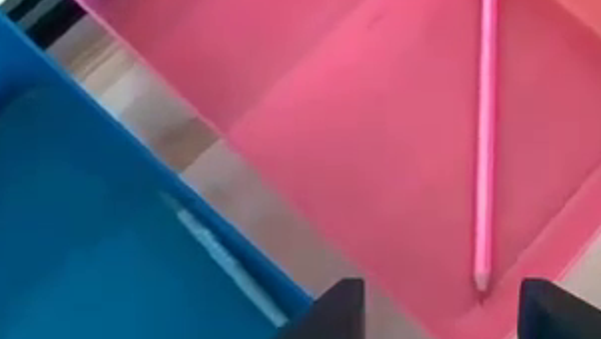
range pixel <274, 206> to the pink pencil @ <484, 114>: 11.1 cm
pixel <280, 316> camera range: 29.5 cm
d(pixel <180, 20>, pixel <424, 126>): 13.3 cm
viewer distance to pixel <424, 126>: 31.5 cm
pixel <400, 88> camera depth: 32.1 cm
